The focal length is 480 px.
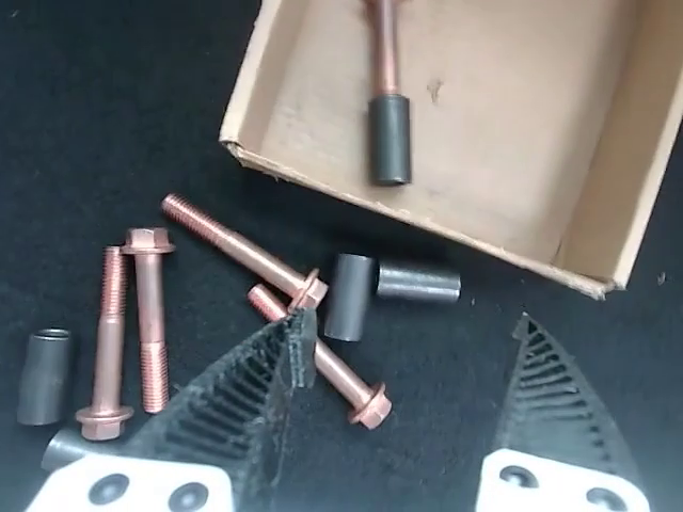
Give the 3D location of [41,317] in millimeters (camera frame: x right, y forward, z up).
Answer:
(-128, 199, -25)

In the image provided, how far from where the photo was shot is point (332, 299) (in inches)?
7.76

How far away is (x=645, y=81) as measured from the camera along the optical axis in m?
0.19

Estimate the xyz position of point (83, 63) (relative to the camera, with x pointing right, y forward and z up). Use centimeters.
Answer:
(-11.0, 19.8, 7.9)

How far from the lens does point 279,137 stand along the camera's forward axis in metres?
0.20

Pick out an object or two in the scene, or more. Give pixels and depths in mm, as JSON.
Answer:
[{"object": "open cardboard box", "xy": [603, 171], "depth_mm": 205}, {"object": "dark sleeve", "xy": [390, 139], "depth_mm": 195}]

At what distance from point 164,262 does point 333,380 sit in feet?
0.28

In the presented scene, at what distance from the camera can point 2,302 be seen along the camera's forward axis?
197 millimetres

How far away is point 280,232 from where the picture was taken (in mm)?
207

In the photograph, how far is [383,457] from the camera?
0.700ft

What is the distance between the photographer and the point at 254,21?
0.670ft

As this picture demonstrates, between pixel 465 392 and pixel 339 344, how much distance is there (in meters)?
0.06

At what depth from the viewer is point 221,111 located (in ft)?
0.67

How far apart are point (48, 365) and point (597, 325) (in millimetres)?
233

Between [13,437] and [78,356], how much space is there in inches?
1.73
